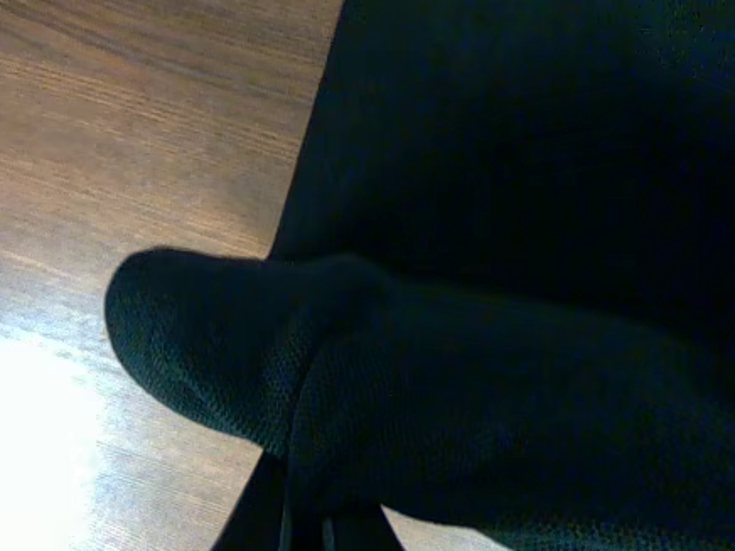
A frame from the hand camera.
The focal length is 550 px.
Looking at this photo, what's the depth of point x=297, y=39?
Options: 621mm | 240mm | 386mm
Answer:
240mm
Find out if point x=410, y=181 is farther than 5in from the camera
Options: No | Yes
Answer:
Yes
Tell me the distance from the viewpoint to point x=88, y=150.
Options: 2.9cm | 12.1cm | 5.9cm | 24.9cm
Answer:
24.9cm
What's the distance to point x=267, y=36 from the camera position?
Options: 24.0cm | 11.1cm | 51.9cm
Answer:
24.0cm
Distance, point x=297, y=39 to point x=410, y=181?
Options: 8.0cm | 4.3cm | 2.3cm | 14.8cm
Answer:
8.0cm
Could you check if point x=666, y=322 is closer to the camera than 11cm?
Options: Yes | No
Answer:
No
